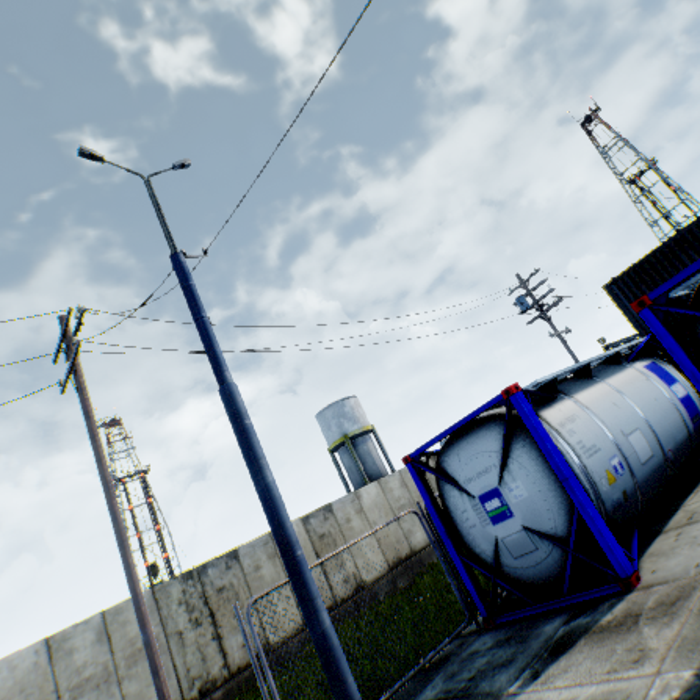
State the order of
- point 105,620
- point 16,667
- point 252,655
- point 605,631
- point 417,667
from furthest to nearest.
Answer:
1. point 105,620
2. point 16,667
3. point 417,667
4. point 252,655
5. point 605,631

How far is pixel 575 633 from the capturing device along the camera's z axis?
256 inches

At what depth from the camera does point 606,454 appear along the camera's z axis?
320 inches

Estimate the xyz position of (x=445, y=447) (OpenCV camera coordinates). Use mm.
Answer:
(1759, 1700, 9206)

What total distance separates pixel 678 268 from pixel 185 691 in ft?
67.0

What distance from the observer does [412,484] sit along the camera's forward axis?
21.0 meters

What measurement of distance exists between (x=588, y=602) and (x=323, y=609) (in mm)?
3675

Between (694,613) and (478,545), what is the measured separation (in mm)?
3852

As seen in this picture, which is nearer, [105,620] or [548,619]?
[548,619]

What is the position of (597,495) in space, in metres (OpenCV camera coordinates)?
(3.69, 2.12, 7.50)

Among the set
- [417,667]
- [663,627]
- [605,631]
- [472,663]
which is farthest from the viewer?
[417,667]

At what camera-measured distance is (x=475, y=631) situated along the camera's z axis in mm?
8921

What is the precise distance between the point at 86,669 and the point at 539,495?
11863mm

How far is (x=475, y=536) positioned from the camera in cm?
881

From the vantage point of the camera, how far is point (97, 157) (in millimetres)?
9282

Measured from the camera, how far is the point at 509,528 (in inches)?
322

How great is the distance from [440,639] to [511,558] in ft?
9.75

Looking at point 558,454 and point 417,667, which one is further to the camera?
point 417,667

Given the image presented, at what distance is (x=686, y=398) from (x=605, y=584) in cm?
590

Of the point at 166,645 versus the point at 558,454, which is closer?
the point at 558,454

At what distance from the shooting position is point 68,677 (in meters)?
13.0

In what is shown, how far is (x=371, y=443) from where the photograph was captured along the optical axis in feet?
145

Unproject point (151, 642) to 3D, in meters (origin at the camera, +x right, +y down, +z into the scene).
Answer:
(-3.66, 5.38, 10.30)
